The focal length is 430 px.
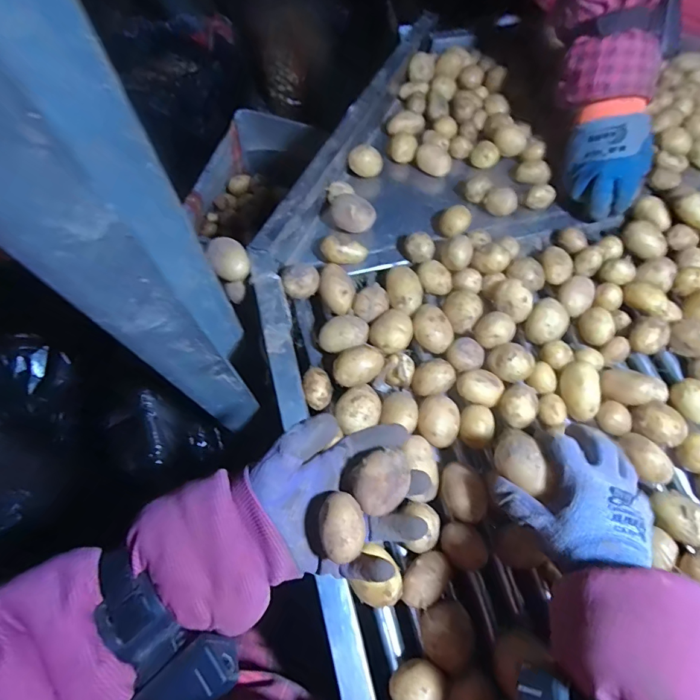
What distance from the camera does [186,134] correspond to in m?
1.39

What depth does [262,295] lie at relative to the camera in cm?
46.8

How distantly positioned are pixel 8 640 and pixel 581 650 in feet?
1.06

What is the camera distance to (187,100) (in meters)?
1.30

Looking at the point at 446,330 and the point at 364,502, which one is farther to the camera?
the point at 446,330

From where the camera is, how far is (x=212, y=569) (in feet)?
0.88

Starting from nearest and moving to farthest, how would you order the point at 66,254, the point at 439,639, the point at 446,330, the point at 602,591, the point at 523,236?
the point at 66,254
the point at 602,591
the point at 439,639
the point at 446,330
the point at 523,236

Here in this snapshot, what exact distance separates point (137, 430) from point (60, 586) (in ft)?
0.62

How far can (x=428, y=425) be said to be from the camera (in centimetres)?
43.2

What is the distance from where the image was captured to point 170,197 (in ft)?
0.96

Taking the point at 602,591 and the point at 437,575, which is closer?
the point at 602,591

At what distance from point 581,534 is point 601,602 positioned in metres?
0.05

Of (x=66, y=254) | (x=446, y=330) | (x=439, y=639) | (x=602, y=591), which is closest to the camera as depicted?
(x=66, y=254)

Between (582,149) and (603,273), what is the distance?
15.3 centimetres

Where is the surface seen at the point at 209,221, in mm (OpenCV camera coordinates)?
(-287, -264, 886)

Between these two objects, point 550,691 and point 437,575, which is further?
point 437,575

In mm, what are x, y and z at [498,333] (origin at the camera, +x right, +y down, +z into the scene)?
(161, -18, 470)

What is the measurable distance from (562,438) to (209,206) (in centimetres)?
78.6

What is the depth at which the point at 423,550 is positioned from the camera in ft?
1.29

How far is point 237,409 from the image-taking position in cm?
43.4

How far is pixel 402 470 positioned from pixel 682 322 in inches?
16.19

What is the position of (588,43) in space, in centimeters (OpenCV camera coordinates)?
(27.1, -34.9, 49.2)

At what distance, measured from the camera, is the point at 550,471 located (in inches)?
13.74
